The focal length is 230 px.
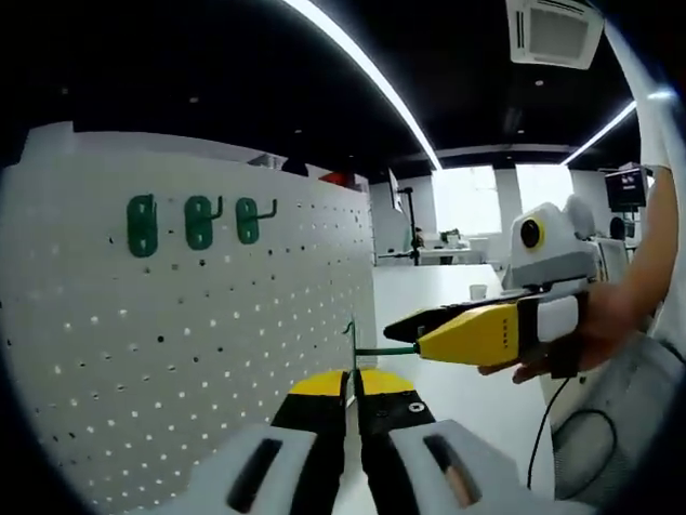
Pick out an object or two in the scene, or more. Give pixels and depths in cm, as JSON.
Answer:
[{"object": "white pegboard mounting plate", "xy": [160, 356], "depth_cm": 12.0}, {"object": "white table", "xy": [453, 296], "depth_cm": 91.9}]

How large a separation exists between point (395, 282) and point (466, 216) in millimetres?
4392

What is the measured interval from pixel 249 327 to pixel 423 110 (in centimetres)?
386.3

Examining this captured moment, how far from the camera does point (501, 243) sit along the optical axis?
14.538 feet

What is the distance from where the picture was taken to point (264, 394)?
204 millimetres

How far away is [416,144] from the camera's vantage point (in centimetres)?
400.4

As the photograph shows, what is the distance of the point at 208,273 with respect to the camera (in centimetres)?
16.7

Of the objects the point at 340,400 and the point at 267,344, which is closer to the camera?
the point at 340,400

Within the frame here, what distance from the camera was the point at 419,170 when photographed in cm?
503.9

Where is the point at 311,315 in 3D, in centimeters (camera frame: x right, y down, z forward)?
(-4.0, 7.2, 27.9)

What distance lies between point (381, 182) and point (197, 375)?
18.138 feet

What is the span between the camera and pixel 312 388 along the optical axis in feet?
0.274

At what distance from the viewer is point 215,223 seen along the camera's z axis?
0.173 meters

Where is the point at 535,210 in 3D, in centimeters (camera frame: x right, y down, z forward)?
(15.4, -3.9, 13.3)

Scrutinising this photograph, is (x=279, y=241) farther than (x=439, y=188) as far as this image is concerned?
No

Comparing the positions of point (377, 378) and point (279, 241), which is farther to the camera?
point (279, 241)

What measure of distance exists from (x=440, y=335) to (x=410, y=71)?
313.9 centimetres

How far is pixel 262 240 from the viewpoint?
0.219 metres
